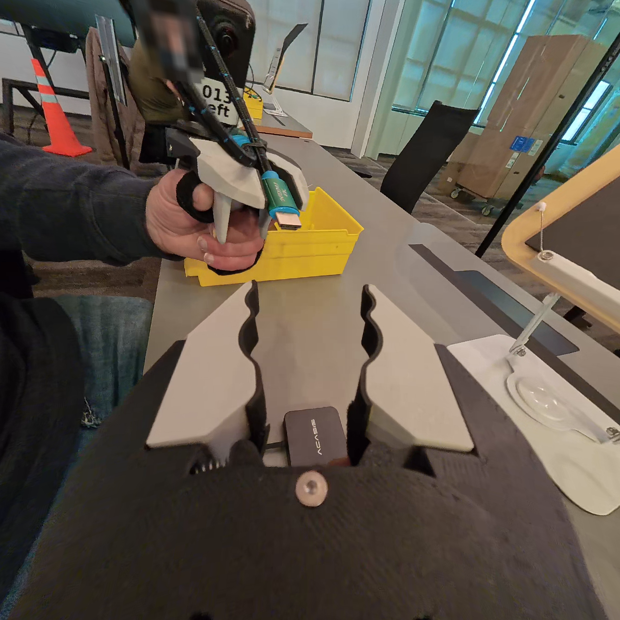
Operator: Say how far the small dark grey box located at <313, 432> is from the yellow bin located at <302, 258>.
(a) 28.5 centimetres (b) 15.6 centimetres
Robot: a
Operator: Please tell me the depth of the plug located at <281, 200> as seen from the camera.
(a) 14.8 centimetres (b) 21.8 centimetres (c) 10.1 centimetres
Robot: a
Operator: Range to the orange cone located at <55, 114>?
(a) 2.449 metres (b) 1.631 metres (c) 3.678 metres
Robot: a
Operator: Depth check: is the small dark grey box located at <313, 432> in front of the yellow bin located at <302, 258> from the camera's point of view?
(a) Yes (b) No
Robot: a
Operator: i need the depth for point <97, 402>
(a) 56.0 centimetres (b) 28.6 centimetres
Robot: b
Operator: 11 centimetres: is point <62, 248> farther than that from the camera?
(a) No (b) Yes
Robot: b
